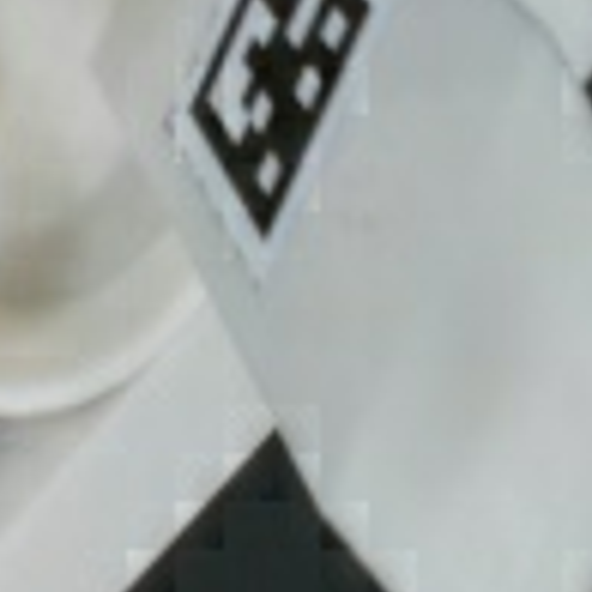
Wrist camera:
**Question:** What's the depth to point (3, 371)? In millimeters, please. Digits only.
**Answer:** 170

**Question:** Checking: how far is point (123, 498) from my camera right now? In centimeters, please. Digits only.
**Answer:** 17.8

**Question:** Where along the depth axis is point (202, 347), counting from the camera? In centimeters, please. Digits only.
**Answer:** 17.6

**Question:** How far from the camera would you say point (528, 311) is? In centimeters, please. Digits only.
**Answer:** 10.1

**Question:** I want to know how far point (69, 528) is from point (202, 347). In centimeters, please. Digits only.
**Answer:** 3.2

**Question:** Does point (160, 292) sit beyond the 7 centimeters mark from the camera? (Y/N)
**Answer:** Y

